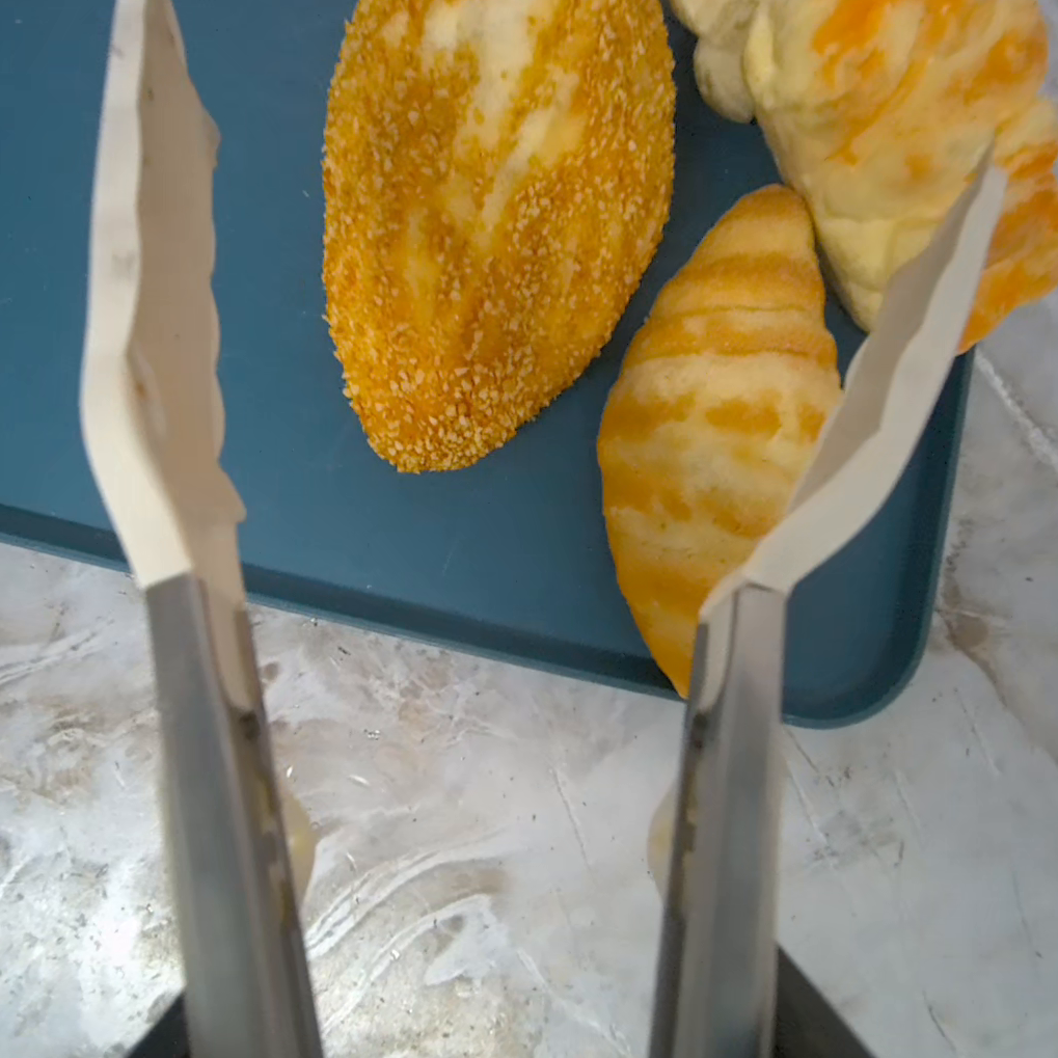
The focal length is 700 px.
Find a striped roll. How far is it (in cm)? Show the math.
Position in the image: (713, 416)
Edge pixels: (624, 598), (810, 220)
Apparent size = √((810 - 624)² + (598 - 220)²) = 421 px
Physical size ≈ 11.5 cm
Distance from the camera = focal length × physical size / apparent size = 700 × 11.5 / 421 = 19.1 cm
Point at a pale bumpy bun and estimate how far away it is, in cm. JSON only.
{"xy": [708, 6], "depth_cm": 20.7}
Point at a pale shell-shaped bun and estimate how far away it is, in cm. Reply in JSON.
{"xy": [909, 124], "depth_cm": 17.1}
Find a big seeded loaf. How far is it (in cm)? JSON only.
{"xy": [493, 198], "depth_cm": 17.0}
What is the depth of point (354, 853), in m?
0.219
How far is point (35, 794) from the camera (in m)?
0.215
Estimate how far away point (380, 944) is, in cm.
21.7
